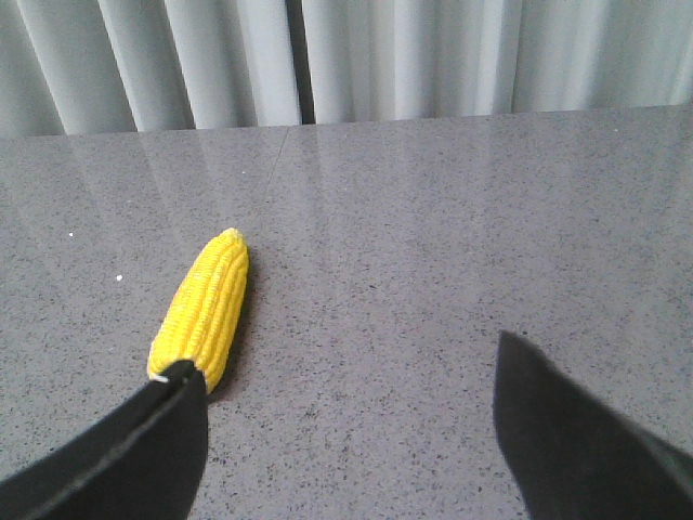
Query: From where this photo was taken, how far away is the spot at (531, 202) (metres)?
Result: roughly 0.544 m
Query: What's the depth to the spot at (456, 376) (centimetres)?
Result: roughly 36.8 cm
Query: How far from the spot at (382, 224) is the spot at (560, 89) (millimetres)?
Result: roughly 377 mm
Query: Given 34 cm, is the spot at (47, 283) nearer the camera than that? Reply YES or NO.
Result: NO
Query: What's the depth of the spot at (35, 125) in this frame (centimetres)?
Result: roughly 80.1 cm
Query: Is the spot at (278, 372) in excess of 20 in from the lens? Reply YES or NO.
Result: NO
